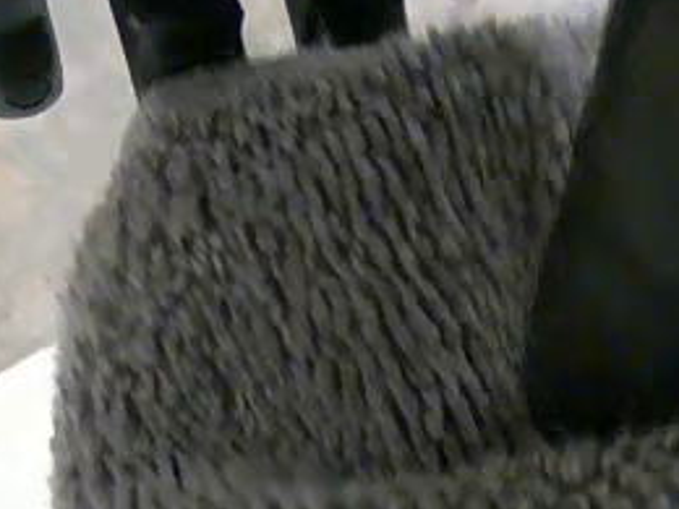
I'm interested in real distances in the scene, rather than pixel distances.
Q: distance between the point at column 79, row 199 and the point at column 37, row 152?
about 4.0 centimeters
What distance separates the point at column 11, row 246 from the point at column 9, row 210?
about 2.4 centimeters
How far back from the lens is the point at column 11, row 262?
about 67.8 centimeters
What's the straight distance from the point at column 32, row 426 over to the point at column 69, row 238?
about 19.9 centimeters
